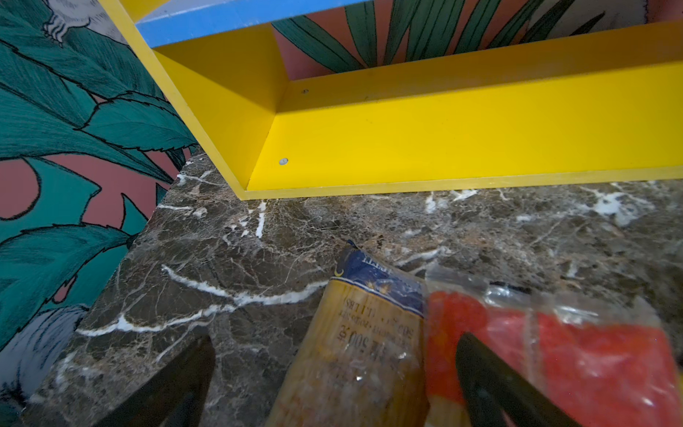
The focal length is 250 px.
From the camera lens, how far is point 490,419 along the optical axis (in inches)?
3.26

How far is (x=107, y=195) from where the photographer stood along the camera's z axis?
0.265m

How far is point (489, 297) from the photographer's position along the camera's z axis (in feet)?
0.393

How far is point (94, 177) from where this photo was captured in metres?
0.253

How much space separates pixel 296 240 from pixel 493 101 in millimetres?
232

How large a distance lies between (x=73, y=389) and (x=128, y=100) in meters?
0.283

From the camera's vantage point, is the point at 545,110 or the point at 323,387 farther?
the point at 545,110

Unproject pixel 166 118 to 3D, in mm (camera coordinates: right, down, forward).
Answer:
(-251, -127, 342)

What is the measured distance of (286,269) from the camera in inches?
7.55

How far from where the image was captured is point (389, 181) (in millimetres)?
216

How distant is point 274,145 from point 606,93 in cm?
31.8

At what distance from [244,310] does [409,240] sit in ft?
0.427

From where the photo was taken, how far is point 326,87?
31.3cm

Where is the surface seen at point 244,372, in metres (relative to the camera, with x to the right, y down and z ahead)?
(-0.061, 0.093, 0.155)

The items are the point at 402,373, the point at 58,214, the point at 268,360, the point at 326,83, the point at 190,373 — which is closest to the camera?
the point at 190,373

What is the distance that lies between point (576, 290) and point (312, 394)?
16.1cm

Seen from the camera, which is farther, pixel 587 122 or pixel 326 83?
pixel 326 83

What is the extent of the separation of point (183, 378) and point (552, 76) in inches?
14.15

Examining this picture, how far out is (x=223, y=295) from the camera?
0.188m

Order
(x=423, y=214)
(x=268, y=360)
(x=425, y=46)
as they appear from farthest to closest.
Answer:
(x=425, y=46)
(x=423, y=214)
(x=268, y=360)

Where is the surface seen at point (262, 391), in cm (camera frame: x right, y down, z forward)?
(-4.7, 9.8, 14.7)

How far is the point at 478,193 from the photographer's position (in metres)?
0.202

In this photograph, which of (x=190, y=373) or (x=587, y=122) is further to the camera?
(x=587, y=122)
